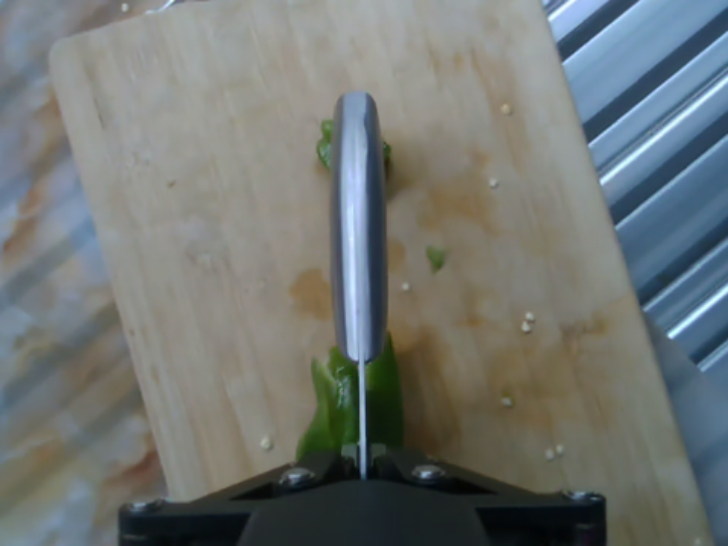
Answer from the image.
The depth at the point at (288, 117) is 32.8 cm.
Looking through the camera, the point at (78, 273) is about 34.8 cm away.
In this image, the depth of the point at (701, 223) is roughly 33.8 cm.
The distance from the camera to the point at (137, 134) comes out to 33.1 cm.
